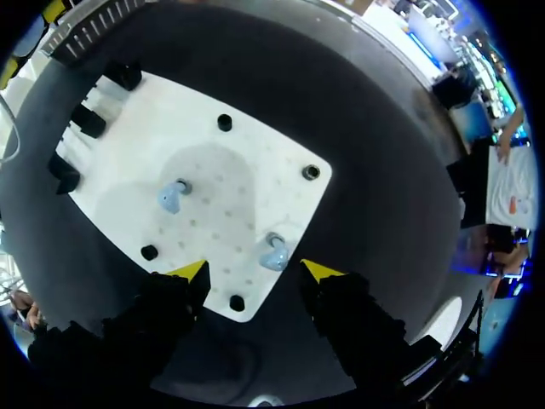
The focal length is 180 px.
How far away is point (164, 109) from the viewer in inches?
5.17

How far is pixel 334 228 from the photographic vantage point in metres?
0.15

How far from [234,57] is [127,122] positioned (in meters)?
0.13

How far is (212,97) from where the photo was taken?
14.3 centimetres

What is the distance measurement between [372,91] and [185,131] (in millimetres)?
227

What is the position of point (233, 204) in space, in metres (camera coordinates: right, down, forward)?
(-0.021, 0.005, 0.134)

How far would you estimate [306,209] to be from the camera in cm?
14.1

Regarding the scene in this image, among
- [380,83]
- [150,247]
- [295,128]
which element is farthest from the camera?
[380,83]

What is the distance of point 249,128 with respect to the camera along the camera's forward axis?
0.459 ft

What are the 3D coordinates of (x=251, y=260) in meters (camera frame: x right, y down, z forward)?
(-0.008, 0.047, 0.132)

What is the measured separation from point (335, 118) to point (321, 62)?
3.34 inches

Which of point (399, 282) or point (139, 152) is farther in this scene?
point (399, 282)

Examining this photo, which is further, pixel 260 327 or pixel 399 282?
pixel 399 282

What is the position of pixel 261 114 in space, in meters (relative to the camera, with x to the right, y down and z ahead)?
(0.000, -0.075, 0.148)

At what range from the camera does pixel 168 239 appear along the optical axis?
0.13m

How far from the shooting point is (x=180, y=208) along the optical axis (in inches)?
5.06

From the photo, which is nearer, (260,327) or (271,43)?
(260,327)

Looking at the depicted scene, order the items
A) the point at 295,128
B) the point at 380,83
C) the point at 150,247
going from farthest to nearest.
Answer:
1. the point at 380,83
2. the point at 295,128
3. the point at 150,247

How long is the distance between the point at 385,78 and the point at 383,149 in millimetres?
141

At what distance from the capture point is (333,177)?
153 mm

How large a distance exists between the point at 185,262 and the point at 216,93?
0.15 meters

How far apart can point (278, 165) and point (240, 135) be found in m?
0.04

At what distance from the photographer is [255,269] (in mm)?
132
